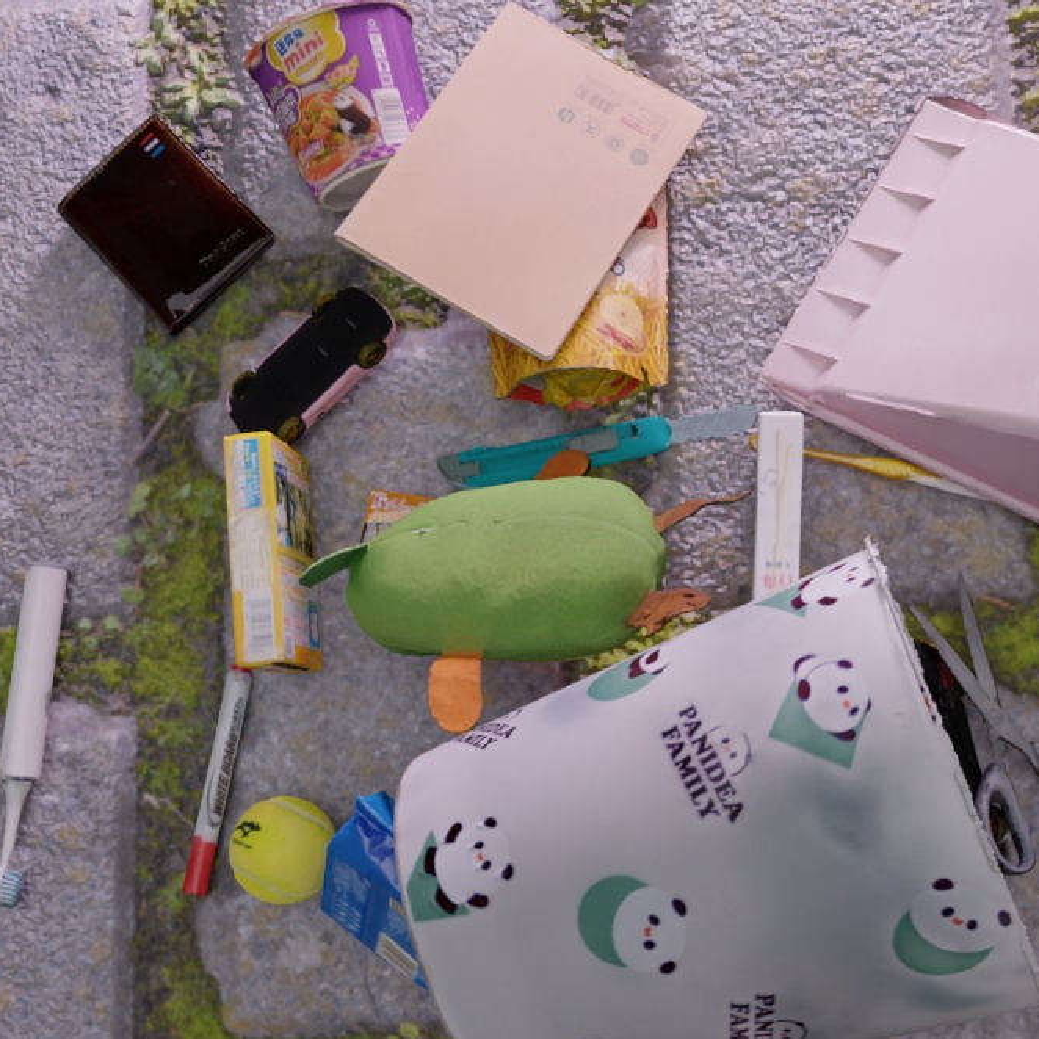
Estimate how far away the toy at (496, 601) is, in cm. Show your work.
Opposite edges: (301, 579), (745, 494)
True size parallel to the image plane ≈ 25.4 cm
Apparent size = √((745 − 301)² + (579 − 494)²) = 452 px
Focal length ≈ 1440 px
Distance = focal length × true size ÷ apparent size = 1440 × 25.4 ÷ 452 = 80.9 cm
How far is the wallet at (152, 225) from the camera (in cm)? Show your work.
Opposite edges: (103, 160), (225, 290)
True size parallel to the image plane ≈ 11.9 cm
Apparent size = √((225 − 103)² + (290 − 160)²) = 178 px
Distance = focal length × true size ÷ apparent size = 1440 × 11.9 ÷ 178 = 96.3 cm
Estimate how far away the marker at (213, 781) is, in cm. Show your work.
Opposite edges: (242, 668), (194, 897)
True size parallel to the image plane ≈ 14.8 cm
Apparent size = √((242 − 194)² + (897 − 668)²) = 234 px
Distance = focal length × true size ÷ apparent size = 1440 × 14.8 ÷ 234 = 91.1 cm
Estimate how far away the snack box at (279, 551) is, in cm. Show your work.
Opposite edges: (267, 432), (277, 667)
True size parallel to the image plane ≈ 14.5 cm
Apparent size = √((277 − 267)² + (667 − 432)²) = 235 px
Distance = focal length × true size ÷ apparent size = 1440 × 14.5 ÷ 235 = 88.9 cm
